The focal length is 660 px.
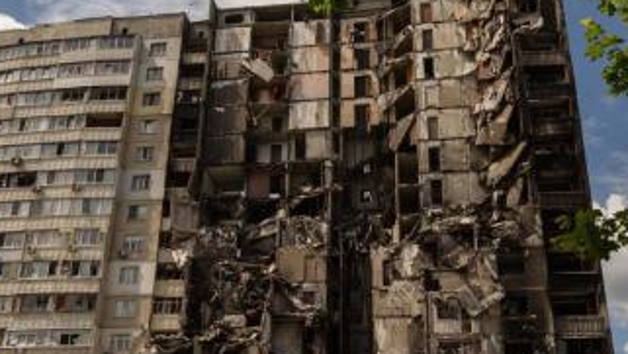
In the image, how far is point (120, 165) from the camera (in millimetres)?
53984

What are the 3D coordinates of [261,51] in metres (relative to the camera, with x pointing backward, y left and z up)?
(-57.16, 4.47, 10.57)

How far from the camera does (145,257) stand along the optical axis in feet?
167

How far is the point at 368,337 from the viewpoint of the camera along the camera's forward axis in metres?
46.2

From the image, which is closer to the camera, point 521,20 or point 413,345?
point 413,345

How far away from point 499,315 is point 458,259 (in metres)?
4.50

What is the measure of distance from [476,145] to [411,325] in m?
13.9

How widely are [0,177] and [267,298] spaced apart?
2595 cm

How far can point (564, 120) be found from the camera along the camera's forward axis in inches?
1845

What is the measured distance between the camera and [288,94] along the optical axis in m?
54.1

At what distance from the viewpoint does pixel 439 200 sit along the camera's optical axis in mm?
46415

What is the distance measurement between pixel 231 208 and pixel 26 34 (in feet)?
91.9

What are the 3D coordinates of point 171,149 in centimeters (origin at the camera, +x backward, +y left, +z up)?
(-5484, 1171, 219)

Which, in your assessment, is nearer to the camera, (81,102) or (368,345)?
(368,345)

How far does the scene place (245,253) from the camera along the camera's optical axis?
48.9 meters

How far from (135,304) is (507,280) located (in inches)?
1055

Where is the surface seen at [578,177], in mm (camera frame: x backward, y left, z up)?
(-45220, -18024, -38)

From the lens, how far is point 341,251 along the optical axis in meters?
48.1

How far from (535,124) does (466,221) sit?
31.0 ft

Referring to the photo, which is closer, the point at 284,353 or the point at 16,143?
the point at 284,353

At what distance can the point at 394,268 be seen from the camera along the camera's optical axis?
44.3 meters
